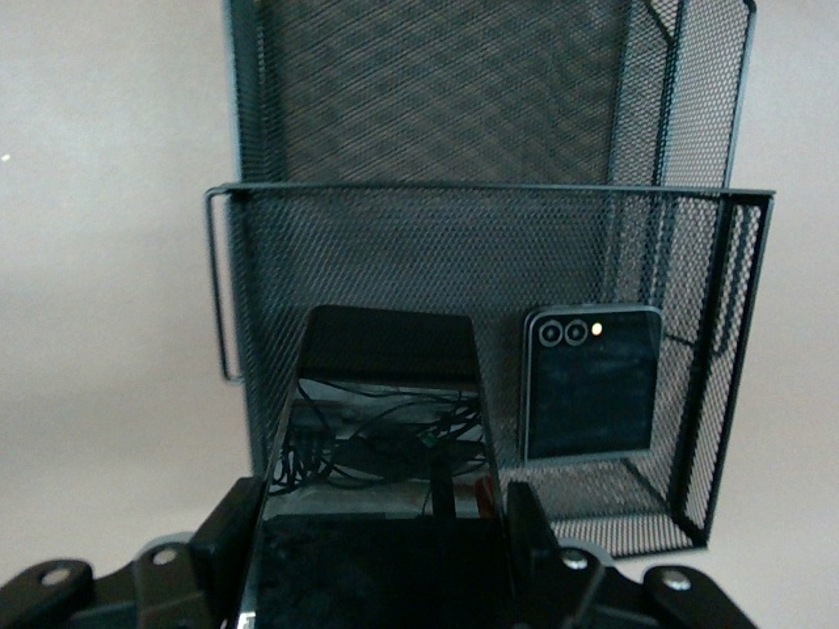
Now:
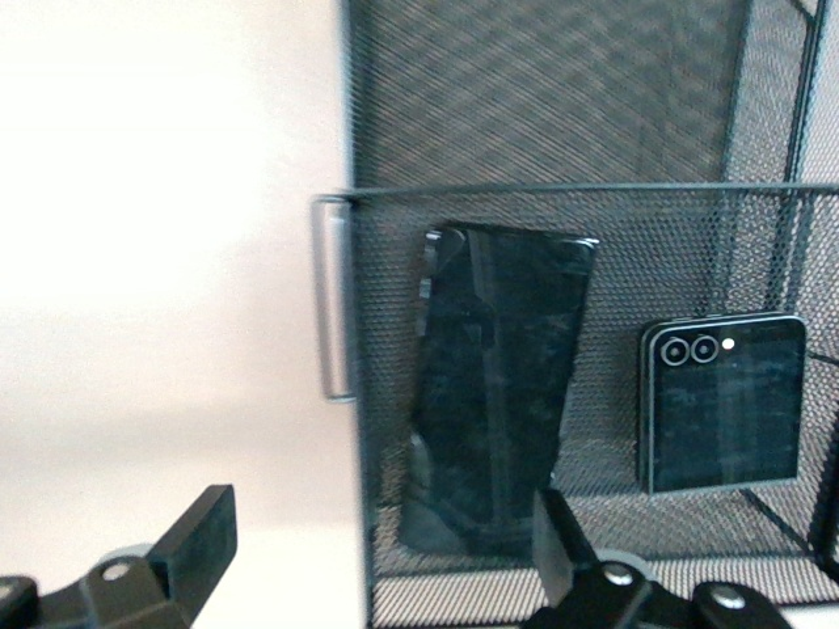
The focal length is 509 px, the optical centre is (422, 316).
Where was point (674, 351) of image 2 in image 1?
[550, 333]
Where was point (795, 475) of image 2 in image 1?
[648, 446]
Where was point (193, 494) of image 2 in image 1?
[102, 476]
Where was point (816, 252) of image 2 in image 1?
[677, 247]
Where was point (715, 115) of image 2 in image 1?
[601, 124]
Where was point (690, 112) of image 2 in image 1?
[580, 119]
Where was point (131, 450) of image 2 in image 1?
[35, 432]
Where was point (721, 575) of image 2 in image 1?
[585, 532]
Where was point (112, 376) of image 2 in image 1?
[14, 357]
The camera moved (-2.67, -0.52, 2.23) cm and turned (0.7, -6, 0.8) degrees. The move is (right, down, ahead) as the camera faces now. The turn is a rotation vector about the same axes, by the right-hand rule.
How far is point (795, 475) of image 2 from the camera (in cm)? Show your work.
In image 1: (648, 446)
Lens distortion: small
Corrected for the turn = (648, 446) rotated by (-0.7, 6, -0.8) degrees = (718, 456)
Shift in x = 718 - 795 = -77 px
Pixels from centre = 718 - 422 = 296 px
Depth = (focal length · move right - pixels from centre · move ahead) / shift = (509 · (-2.67) - 296 · 2.23) / (-77) = (-1359.03 - 660.08) / (-77) = -2019.11 / (-77) = 26.2 cm
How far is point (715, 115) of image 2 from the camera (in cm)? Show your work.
In image 1: (601, 124)
Lens distortion: small
Corrected for the turn = (601, 124) rotated by (-0.7, 6, -0.8) degrees = (660, 120)
Shift in x = 660 - 715 = -55 px
Pixels from centre = 660 - 422 = 238 px
Depth = (focal length · move right - pixels from centre · move ahead) / shift = (509 · (-2.67) - 238 · 2.23) / (-55) = (-1359.03 - 530.74) / (-55) = -1889.77 / (-55) = 34.4 cm
